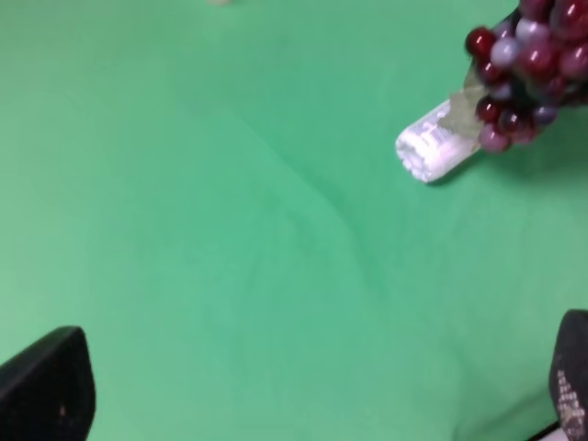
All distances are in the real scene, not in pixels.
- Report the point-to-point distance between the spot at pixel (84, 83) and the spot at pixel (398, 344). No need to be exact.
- 365 millimetres or so.
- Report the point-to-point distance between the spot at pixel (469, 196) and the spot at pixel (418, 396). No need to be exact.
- 173 millimetres or so.
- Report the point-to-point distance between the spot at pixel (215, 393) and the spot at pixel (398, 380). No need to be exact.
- 145 millimetres or so.
